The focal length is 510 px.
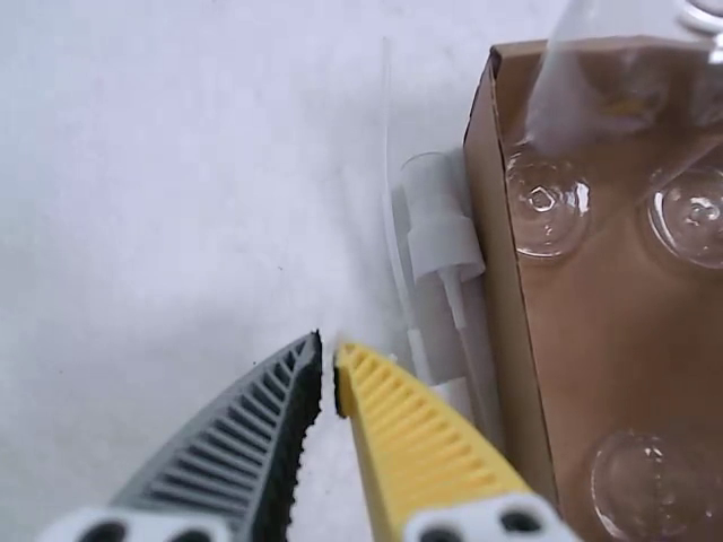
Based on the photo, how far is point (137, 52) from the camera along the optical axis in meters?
0.20

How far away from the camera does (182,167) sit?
19.0cm

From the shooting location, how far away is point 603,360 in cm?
16.6

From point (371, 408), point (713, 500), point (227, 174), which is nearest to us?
point (371, 408)

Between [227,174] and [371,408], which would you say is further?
[227,174]

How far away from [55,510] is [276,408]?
0.344 ft

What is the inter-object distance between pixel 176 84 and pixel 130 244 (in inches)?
2.64

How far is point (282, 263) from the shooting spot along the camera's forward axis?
0.587 ft

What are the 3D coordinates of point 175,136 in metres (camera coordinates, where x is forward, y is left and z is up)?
(0.194, 0.070, 0.052)

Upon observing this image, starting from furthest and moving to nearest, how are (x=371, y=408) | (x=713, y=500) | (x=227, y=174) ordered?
(x=227, y=174), (x=713, y=500), (x=371, y=408)

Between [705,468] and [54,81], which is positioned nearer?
[705,468]

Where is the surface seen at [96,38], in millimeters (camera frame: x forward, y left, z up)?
(207, 107, 95)

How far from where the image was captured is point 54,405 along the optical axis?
0.546ft

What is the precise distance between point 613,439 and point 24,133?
0.772ft

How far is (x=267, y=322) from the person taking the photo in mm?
173

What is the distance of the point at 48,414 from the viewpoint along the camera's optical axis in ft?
0.54

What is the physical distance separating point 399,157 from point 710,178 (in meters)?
0.11

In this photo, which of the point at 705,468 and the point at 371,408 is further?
the point at 705,468

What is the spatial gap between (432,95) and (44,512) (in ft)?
0.64

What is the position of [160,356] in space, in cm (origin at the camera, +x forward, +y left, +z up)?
(17.1, 6.7, -2.8)

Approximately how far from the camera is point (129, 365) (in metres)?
0.17

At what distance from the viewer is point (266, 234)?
0.18 m

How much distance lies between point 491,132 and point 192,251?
0.11 metres
